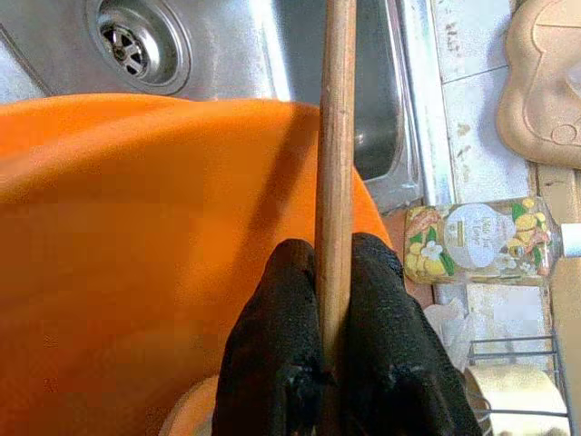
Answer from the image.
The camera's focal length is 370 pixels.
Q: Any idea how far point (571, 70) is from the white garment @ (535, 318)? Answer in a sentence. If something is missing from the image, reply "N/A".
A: N/A
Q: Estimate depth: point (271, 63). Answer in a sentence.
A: The depth at point (271, 63) is 17.5 inches.
